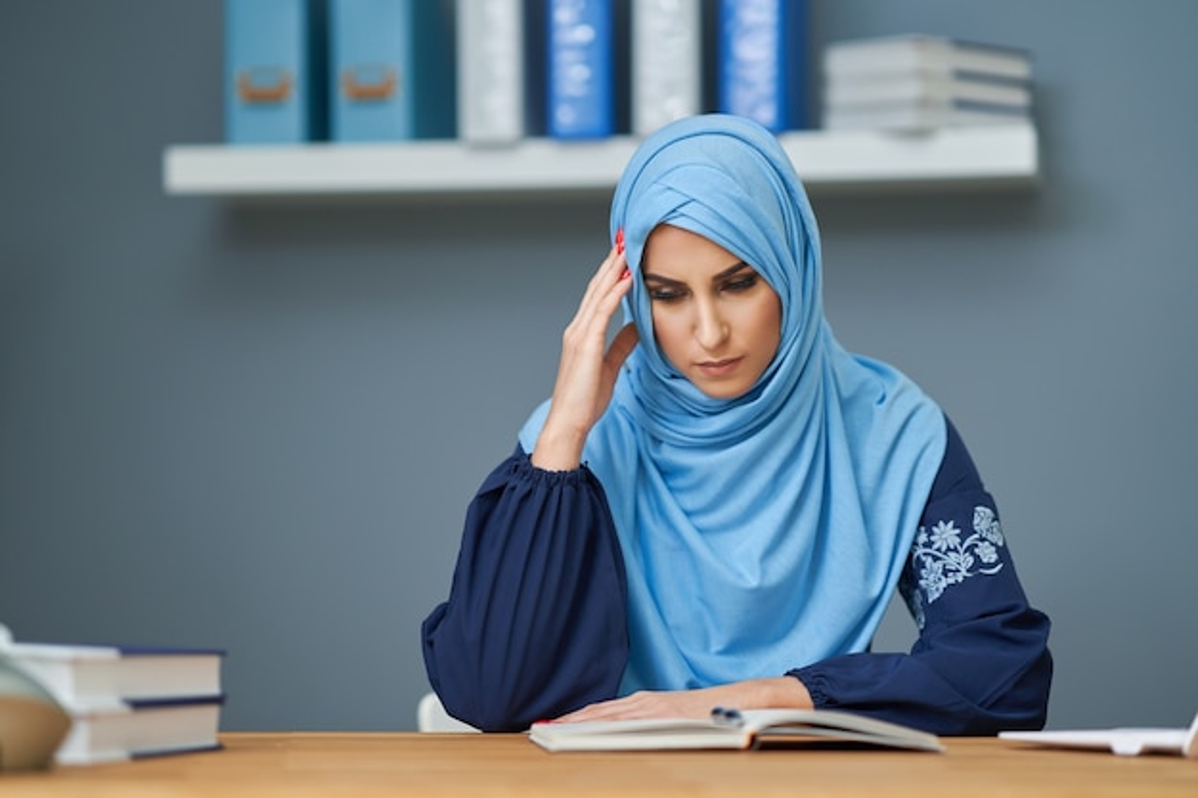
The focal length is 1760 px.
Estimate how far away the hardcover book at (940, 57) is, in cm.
293.3
